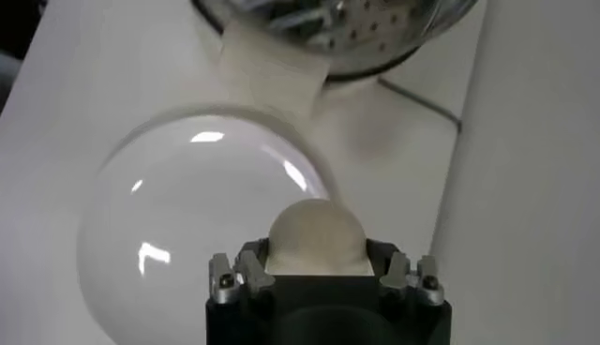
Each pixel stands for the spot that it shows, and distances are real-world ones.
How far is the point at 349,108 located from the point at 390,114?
2.53 inches

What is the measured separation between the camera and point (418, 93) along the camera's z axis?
463 mm

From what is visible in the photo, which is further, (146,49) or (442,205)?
(442,205)

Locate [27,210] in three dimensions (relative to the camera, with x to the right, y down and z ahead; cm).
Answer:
(-32.7, 4.3, 36.1)

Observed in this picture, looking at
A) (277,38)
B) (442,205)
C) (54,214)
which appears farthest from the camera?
(442,205)

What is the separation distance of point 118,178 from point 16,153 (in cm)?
12.1

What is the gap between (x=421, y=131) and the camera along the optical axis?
463 mm

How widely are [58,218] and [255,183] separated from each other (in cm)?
23.9

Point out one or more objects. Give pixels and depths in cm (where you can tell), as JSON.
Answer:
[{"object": "plate", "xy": [178, 225], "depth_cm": 39.0}, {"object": "steamer", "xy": [375, 33]}]

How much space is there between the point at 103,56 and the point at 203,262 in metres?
0.290

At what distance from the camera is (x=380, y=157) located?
44.9 centimetres

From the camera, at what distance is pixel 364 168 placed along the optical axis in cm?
44.4

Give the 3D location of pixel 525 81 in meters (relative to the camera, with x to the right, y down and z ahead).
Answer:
(0.315, -0.132, 0.432)

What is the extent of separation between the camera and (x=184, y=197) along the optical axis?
392 mm

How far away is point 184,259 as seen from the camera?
15.33 inches

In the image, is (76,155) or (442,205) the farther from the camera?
(442,205)

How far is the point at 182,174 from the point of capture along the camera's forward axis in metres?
0.391

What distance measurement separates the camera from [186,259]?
0.390 meters
